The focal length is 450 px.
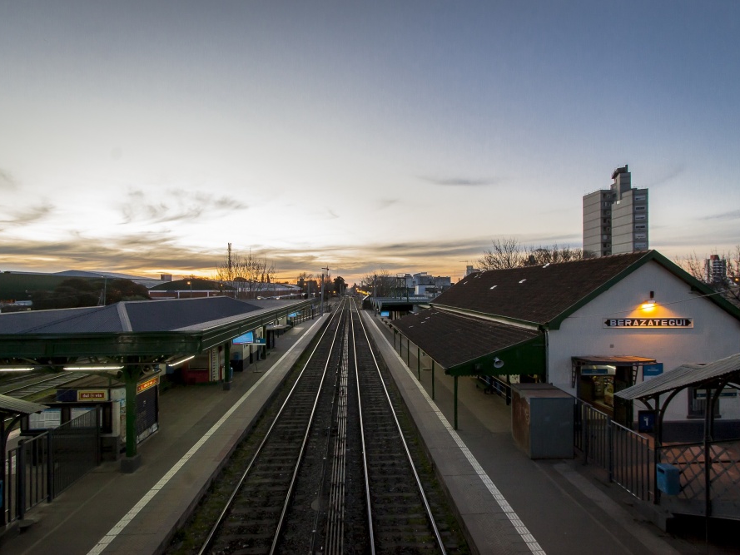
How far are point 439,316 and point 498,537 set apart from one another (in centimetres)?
1773

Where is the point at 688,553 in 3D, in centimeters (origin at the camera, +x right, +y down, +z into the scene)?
(478, 415, 676)

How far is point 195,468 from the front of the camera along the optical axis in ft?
33.3

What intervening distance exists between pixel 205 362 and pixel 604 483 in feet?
53.4

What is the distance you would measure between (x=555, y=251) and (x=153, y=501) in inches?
2247

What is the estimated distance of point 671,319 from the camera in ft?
42.3

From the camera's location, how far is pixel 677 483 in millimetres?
7234

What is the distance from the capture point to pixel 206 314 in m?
18.7

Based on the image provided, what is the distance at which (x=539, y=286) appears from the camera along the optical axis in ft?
56.4

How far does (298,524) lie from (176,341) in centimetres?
487

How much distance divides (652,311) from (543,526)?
8.11 metres

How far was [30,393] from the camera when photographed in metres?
16.5

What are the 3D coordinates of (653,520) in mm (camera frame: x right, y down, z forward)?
(4796, 4116, 7623)

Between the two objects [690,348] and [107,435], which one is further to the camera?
[690,348]

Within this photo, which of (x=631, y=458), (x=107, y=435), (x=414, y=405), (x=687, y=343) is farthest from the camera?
(x=414, y=405)

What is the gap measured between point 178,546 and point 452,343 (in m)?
11.3

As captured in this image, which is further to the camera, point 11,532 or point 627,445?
point 627,445

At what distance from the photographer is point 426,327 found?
22.7m

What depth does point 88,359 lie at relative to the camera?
36.3ft

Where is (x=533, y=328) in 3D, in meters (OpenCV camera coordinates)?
(4.97, 1.55, 13.66)

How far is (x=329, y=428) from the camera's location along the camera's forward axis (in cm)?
1393

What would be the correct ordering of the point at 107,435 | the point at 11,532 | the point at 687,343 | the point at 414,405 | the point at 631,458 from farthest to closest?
the point at 414,405 > the point at 687,343 > the point at 107,435 > the point at 631,458 > the point at 11,532
